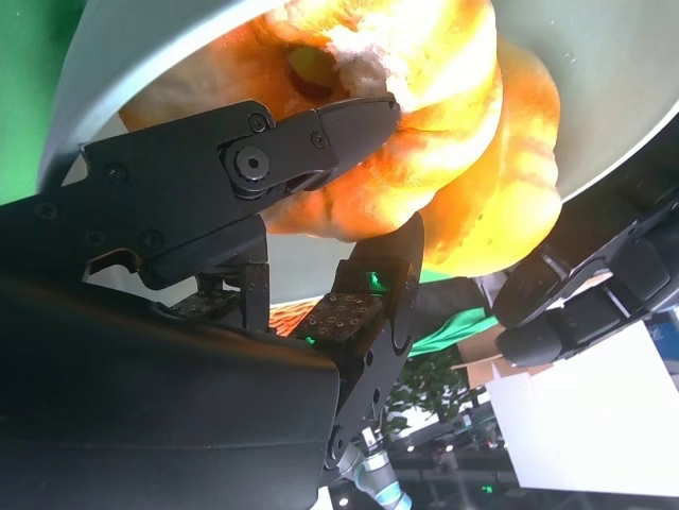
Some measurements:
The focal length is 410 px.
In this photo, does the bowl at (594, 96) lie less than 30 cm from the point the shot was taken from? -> yes
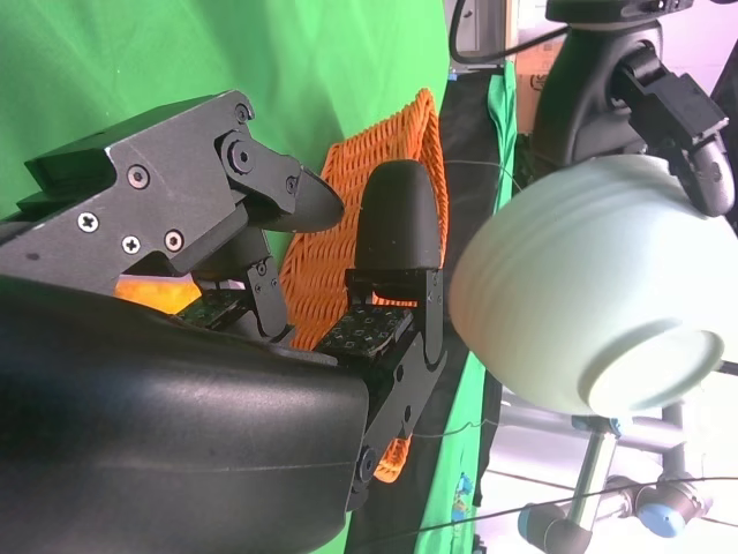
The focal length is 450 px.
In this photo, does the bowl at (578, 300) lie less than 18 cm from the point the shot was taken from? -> no
